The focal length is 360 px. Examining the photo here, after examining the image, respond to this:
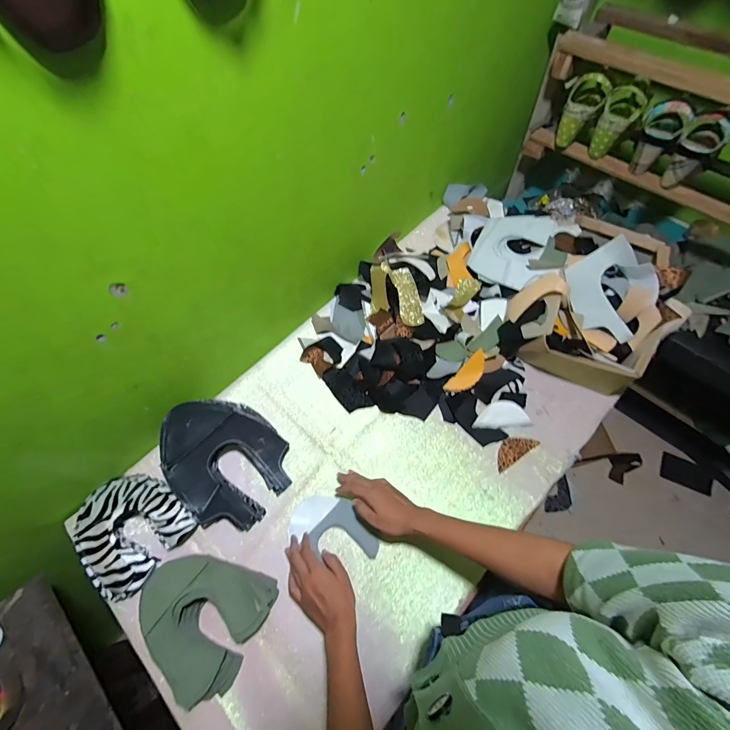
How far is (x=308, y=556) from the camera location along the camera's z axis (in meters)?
0.572

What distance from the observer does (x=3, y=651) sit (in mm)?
581

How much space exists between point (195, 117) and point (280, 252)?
268mm

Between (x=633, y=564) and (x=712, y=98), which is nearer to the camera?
(x=633, y=564)

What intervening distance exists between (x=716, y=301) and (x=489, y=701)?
119.1cm

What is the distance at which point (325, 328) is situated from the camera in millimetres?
810

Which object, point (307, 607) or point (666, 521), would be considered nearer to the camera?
point (307, 607)

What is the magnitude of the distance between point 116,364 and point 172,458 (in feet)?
0.610

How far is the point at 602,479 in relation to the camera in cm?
135.5

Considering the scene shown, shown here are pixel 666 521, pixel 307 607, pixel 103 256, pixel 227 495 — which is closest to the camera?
pixel 103 256

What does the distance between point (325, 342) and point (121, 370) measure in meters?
0.387

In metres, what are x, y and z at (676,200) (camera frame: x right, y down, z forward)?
(0.714, -0.378, 0.820)

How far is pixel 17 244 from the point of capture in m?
0.366

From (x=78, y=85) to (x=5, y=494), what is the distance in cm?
61.1

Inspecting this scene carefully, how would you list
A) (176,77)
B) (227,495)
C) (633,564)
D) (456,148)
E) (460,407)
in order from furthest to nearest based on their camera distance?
1. (456,148)
2. (460,407)
3. (227,495)
4. (176,77)
5. (633,564)

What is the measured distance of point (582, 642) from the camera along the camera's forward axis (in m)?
0.243

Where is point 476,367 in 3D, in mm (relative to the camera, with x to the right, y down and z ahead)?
(231, 6, 739)

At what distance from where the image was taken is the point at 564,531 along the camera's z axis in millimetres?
1274

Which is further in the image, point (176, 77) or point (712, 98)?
point (712, 98)

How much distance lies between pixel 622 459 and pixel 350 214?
4.520ft

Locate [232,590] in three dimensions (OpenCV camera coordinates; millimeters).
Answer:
(-209, 357, 566)

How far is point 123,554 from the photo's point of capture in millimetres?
586

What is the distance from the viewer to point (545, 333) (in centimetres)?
67.5
